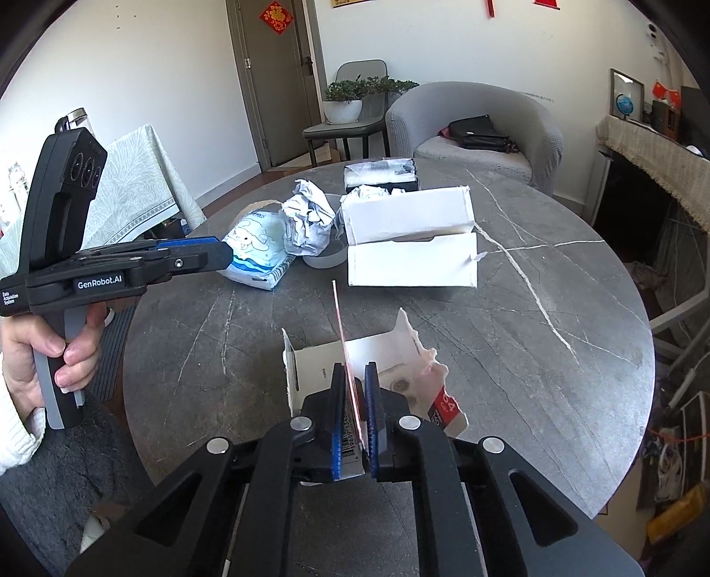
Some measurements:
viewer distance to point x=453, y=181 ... 30 cm
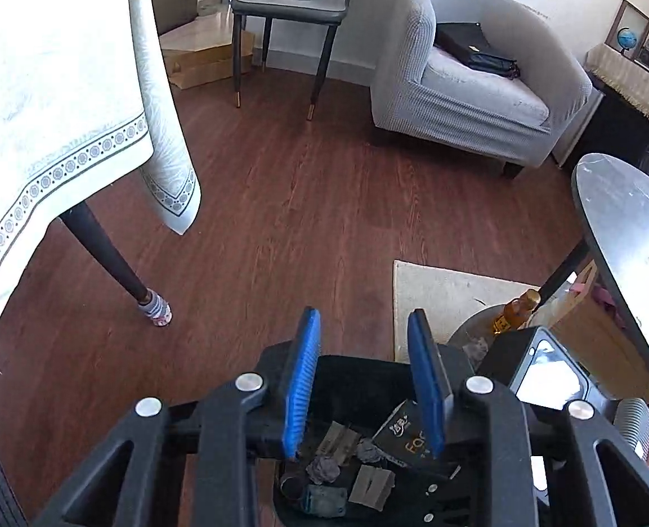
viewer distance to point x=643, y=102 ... 83 cm
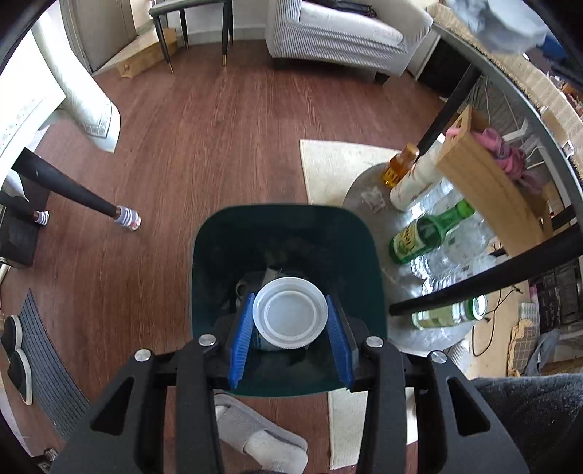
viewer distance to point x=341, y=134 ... 72 cm
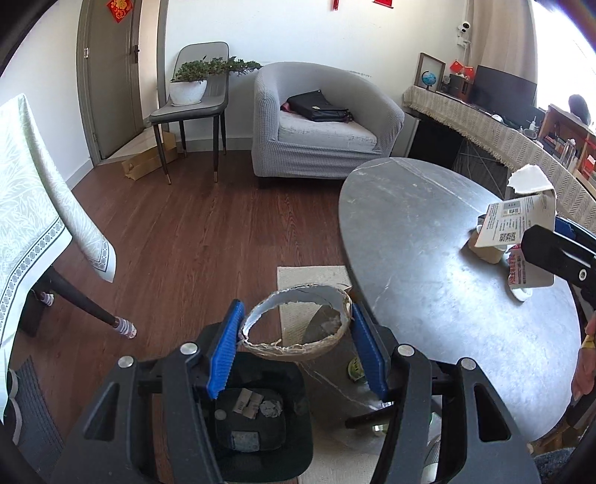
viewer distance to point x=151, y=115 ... 87 cm
